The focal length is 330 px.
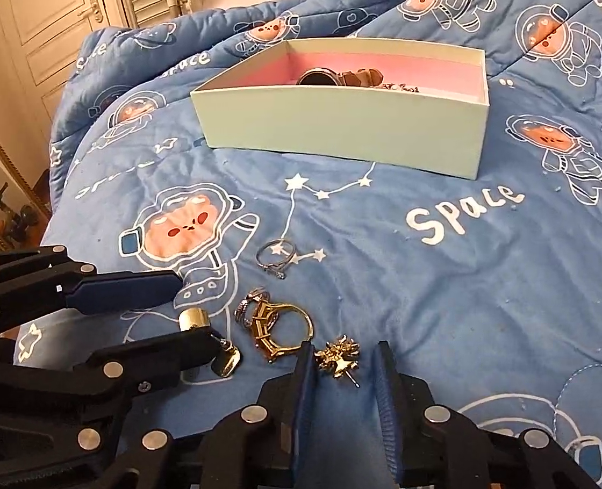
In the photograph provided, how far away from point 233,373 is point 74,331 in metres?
0.096

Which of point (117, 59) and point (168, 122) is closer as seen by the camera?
point (168, 122)

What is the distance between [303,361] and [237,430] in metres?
0.038

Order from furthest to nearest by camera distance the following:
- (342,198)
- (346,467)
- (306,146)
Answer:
(306,146) > (342,198) > (346,467)

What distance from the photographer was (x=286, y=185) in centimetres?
19.2

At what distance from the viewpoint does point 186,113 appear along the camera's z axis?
0.303 metres

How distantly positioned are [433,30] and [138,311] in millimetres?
386

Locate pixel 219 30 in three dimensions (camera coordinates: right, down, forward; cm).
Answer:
(-11.8, -28.6, 36.6)

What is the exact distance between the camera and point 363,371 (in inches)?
4.33

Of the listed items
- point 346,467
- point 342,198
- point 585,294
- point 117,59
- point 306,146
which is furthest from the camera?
point 117,59

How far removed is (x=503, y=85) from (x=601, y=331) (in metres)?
0.268

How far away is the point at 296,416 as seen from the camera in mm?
77

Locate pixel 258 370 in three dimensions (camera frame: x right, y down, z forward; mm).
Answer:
(-17, 46, 116)

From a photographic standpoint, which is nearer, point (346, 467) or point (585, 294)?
point (346, 467)

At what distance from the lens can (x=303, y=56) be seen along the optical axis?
1.010ft

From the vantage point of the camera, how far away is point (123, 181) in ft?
0.756

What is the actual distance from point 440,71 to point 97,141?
360 mm

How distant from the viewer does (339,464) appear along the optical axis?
0.290ft

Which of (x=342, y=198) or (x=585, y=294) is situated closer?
(x=585, y=294)

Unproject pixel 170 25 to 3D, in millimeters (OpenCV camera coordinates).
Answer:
(-182, -290, 345)

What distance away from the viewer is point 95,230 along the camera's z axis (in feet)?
0.634

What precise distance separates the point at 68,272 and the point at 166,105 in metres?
0.273

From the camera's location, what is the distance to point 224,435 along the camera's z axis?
69 millimetres
